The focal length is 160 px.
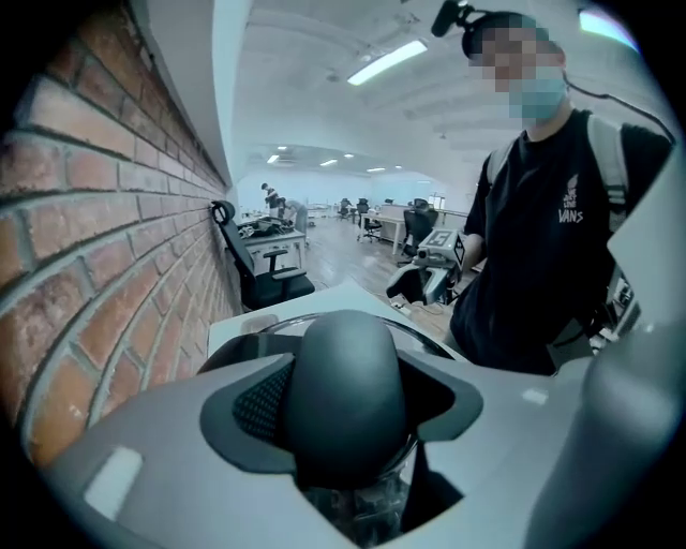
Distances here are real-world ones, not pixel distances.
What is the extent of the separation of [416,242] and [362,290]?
72.30 inches

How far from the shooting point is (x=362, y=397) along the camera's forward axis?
0.07 metres

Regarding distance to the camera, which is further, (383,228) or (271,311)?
(383,228)

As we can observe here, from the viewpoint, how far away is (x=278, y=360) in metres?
0.09

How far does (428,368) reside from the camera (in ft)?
0.25

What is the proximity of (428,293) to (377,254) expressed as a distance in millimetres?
3145

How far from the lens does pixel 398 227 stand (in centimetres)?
310.0

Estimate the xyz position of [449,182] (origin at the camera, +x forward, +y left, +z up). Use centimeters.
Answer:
(380.4, -310.8, 263.2)

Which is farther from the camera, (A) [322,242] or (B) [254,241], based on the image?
(A) [322,242]

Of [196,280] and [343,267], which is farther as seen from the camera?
[343,267]

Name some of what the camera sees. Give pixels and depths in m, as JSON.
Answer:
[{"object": "black lid knob", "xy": [347, 386], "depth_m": 0.080}]

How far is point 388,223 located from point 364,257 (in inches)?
50.34

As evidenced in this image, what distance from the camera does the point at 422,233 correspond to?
6.864 feet

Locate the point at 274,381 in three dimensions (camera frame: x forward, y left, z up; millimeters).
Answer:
(79, 38, -62)

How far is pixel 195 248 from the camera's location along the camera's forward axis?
19.38 inches

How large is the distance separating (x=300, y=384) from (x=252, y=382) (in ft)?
0.10

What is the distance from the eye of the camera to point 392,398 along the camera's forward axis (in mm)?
77

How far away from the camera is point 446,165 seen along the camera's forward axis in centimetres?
357.8
